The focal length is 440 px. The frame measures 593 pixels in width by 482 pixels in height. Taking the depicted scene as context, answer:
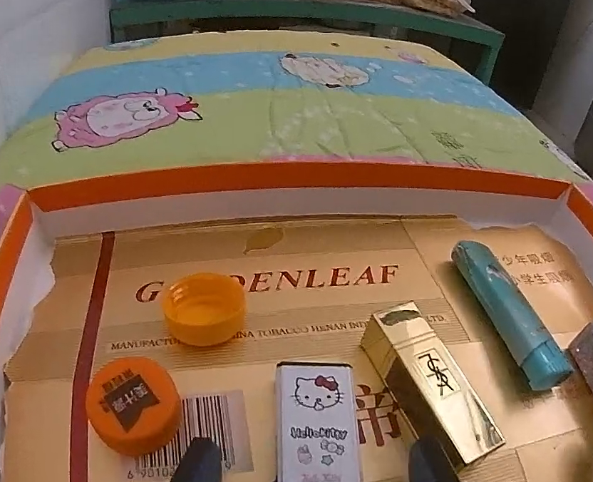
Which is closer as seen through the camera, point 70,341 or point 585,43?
point 70,341

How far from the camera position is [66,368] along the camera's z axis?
0.14 meters

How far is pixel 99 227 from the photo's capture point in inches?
7.74

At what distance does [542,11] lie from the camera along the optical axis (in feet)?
5.30

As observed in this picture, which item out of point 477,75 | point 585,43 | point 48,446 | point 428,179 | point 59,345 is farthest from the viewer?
point 585,43

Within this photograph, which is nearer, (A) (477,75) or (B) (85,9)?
(B) (85,9)

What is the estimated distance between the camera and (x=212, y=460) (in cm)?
10.5

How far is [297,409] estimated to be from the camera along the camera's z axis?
0.12 meters

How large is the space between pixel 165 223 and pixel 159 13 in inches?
27.63

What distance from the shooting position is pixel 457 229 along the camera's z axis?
0.741 ft

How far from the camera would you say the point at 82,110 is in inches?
13.00

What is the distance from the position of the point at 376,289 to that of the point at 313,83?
0.26 metres

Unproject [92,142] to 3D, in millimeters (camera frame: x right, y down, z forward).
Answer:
(-143, -76, 283)

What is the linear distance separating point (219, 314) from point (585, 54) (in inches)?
89.80

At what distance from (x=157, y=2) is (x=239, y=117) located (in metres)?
0.59

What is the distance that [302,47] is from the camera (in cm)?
49.3

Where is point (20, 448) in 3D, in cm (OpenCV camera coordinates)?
(-9.3, 6.2, 11.1)

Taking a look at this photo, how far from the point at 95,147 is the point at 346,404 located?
24.7 cm

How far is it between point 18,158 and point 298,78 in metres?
0.25

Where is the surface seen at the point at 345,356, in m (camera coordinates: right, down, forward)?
(0.018, 0.041, 0.153)

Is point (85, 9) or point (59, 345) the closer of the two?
point (59, 345)

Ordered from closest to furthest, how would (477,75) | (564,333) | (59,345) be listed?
(59,345)
(564,333)
(477,75)

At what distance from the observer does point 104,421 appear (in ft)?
0.37
